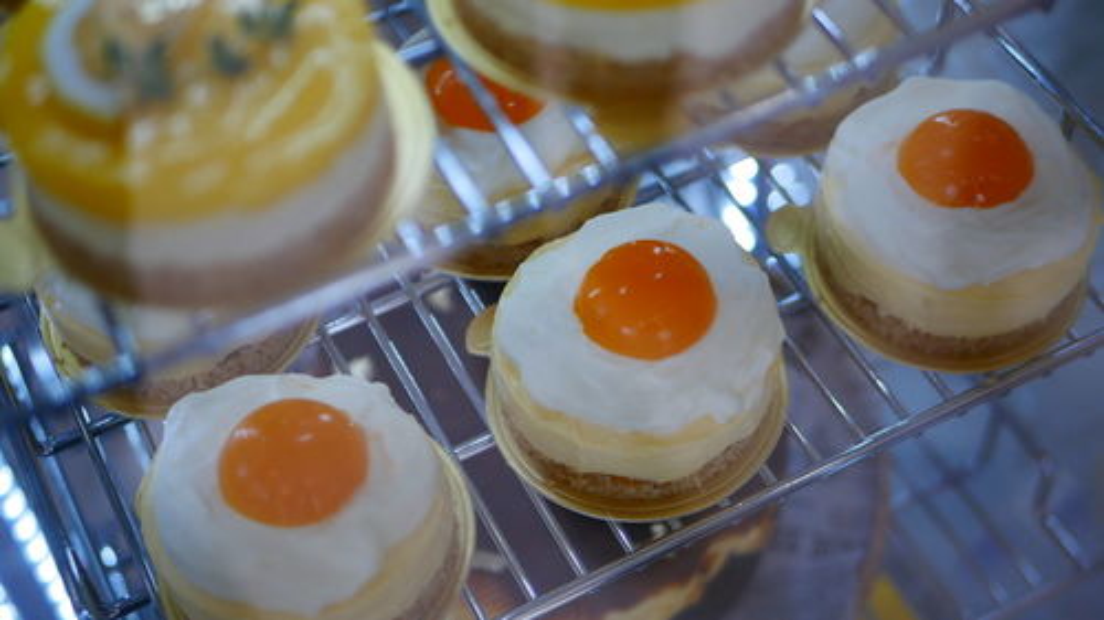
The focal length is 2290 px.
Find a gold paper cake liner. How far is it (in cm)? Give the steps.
Position in the image: (871, 338)
Edge pixels: (769, 239), (1038, 354)
Span in pixels = √((1038 − 769)² + (354 − 239)²) = 293 px
Actual span ≈ 8.2 cm
Distance = focal length × actual span ÷ span in pixels = 2290 × 8.2 ÷ 293 = 64.1 cm
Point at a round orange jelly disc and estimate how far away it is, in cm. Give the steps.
Position in the image: (292, 464)
Edge pixels: (219, 482), (367, 444)
Span in pixels = √((367 − 219)² + (482 − 444)²) = 153 px
Actual span ≈ 3.8 cm
Distance = focal length × actual span ÷ span in pixels = 2290 × 3.8 ÷ 153 = 56.9 cm
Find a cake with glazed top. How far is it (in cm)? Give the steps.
Position in the image: (637, 367)
Edge pixels: (590, 512), (685, 215)
Span in pixels = √((685 − 590)² + (512 − 215)²) = 312 px
Actual span ≈ 8.1 cm
Distance = focal length × actual span ÷ span in pixels = 2290 × 8.1 ÷ 312 = 59.5 cm
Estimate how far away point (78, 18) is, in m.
0.46
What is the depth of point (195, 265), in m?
0.46
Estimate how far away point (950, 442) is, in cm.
67.7
